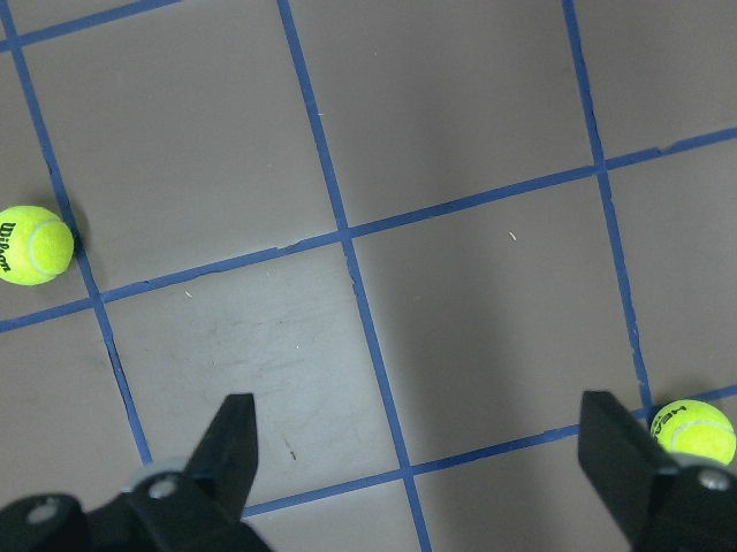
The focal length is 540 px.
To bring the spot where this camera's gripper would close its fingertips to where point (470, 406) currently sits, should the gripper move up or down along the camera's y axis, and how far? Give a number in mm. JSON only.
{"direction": "down", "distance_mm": 88}

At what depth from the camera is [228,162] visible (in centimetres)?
48.6

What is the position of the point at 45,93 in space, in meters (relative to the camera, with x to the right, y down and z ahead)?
(-0.296, -0.161, 0.477)

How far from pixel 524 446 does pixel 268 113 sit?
1.292ft

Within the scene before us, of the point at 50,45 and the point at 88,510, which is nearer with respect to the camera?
the point at 50,45

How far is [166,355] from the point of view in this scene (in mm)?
506

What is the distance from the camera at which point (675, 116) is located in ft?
1.58

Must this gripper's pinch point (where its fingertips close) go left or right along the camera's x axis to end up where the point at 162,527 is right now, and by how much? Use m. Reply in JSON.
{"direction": "left", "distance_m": 0.046}

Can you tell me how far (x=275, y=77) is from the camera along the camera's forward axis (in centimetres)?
47.7

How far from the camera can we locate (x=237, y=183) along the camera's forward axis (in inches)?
19.22

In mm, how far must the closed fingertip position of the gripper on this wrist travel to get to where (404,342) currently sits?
348

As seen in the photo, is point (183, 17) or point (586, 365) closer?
point (183, 17)

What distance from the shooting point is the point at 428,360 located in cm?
50.9

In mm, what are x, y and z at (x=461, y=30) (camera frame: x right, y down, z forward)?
(73, -215, 473)

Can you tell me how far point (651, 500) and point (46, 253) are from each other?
1.568 feet

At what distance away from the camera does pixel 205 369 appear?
0.51 m

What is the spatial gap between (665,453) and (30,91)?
557 mm

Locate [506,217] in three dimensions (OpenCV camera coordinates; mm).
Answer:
(117, -51, 493)

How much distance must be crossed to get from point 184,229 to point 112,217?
0.07m

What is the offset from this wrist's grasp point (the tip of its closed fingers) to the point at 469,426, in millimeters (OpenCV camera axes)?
(76, 108, 357)

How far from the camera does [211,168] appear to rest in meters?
0.49

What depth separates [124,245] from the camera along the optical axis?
19.43 inches

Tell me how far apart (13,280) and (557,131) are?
48.6 cm

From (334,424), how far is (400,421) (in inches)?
2.47

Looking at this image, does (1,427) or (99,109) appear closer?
(99,109)
